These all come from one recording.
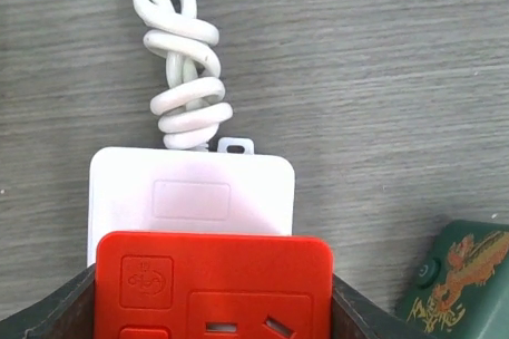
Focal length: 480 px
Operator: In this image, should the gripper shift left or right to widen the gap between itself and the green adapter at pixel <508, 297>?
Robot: Left.
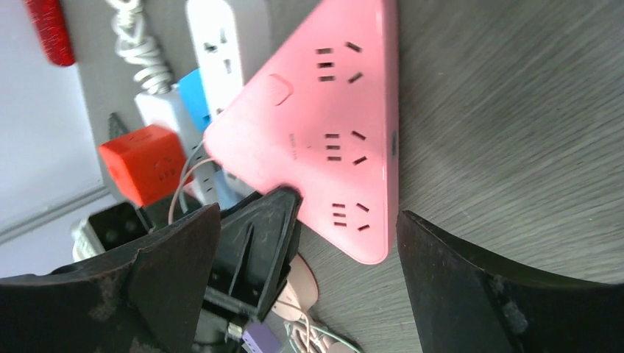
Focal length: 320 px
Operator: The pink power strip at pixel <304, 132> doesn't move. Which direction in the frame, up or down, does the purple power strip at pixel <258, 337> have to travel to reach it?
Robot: Up.
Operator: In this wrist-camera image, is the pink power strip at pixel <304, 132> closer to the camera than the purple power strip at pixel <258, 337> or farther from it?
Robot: Closer.
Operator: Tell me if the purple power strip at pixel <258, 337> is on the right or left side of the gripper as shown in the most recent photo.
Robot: Left.
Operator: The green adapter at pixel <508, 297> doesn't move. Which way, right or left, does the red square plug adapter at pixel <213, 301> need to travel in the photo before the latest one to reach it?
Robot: Right.
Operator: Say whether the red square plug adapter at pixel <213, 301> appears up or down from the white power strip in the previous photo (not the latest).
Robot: Down.
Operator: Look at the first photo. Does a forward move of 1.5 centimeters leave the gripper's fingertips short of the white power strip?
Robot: Yes.
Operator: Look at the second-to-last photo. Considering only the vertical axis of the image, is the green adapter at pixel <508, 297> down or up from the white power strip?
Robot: Down.
